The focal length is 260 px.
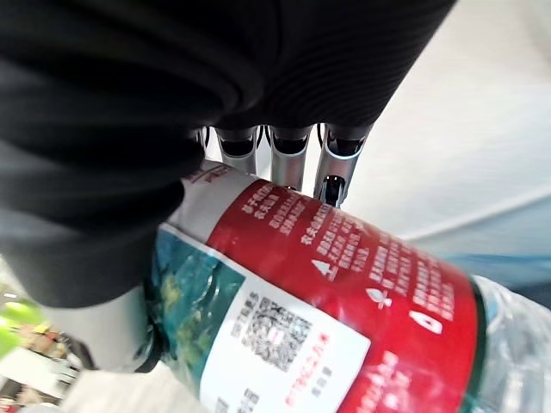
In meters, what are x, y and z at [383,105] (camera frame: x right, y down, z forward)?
(0.034, -0.034, 0.078)

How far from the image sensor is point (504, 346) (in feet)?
0.211

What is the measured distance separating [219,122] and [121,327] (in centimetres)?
6.7

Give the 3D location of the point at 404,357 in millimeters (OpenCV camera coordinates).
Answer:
(33, 33, 62)

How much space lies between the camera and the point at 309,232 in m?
0.079

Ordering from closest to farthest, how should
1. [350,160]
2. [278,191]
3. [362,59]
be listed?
[362,59] < [278,191] < [350,160]

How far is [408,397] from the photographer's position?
6.0 centimetres

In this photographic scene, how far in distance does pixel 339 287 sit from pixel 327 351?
1.6 centimetres

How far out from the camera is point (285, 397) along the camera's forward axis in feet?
0.205

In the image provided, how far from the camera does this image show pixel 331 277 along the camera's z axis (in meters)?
0.071

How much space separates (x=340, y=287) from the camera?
0.069 metres

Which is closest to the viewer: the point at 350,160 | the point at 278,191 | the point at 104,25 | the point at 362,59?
the point at 104,25

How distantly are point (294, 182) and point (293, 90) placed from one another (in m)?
0.079

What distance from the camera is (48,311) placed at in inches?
2.37

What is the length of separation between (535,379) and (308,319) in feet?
0.185

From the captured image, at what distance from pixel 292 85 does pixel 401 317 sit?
0.064m

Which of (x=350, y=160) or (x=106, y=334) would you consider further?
(x=350, y=160)

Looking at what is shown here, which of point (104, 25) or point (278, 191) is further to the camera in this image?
point (278, 191)

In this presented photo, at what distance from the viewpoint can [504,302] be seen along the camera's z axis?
0.240 feet

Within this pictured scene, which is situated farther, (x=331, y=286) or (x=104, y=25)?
(x=331, y=286)

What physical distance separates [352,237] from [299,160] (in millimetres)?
61

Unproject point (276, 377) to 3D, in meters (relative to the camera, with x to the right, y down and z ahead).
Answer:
(0.002, 0.039, 0.064)

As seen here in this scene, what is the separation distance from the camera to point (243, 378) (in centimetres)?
6.6
